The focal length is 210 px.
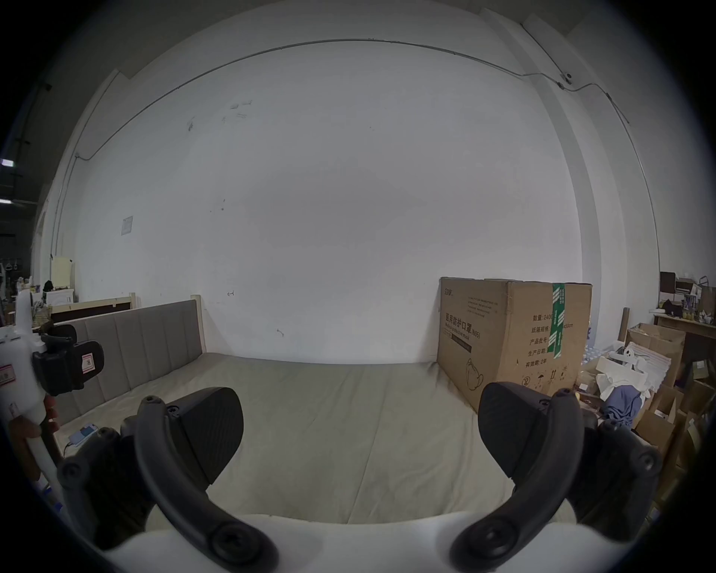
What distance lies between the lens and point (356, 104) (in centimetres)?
109.3

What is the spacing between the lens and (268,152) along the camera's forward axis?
1119 mm

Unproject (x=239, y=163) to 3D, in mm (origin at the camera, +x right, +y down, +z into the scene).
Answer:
(-789, -825, 1122)

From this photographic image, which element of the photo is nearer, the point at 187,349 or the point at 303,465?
the point at 303,465

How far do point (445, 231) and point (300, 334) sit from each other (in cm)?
102.7

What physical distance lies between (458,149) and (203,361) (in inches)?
81.73

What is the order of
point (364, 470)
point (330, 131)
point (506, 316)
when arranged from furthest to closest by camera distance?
1. point (330, 131)
2. point (506, 316)
3. point (364, 470)

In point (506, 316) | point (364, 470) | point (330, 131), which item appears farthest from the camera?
point (330, 131)

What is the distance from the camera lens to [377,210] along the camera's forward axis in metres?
1.137

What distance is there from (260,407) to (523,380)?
96.5 centimetres

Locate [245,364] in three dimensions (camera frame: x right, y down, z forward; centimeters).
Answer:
(-63.7, 44.0, 105.4)

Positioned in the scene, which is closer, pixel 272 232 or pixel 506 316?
pixel 506 316

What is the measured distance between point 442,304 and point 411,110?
1299 mm

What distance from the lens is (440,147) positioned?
3.611 ft

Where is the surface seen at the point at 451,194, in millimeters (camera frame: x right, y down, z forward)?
(562, -555, 1120)

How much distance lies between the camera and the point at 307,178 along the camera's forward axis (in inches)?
44.43

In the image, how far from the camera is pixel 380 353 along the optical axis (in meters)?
1.180

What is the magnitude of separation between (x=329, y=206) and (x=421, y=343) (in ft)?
3.119

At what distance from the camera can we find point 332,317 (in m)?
1.171

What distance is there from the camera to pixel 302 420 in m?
0.624

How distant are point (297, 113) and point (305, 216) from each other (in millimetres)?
790

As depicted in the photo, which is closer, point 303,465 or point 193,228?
point 303,465

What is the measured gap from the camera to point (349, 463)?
0.439m
